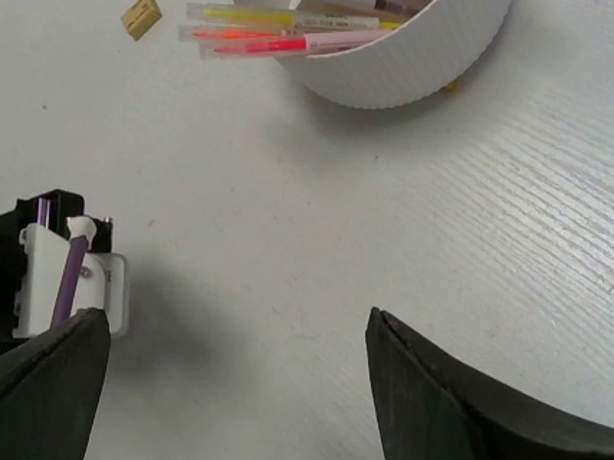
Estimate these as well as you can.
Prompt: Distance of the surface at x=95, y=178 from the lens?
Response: approximately 48.4 cm

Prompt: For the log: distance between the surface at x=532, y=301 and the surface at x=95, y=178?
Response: approximately 36.2 cm

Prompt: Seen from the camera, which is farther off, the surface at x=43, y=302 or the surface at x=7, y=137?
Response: the surface at x=7, y=137

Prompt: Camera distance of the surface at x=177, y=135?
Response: approximately 45.1 cm

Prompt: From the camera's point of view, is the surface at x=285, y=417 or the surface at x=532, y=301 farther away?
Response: the surface at x=285, y=417

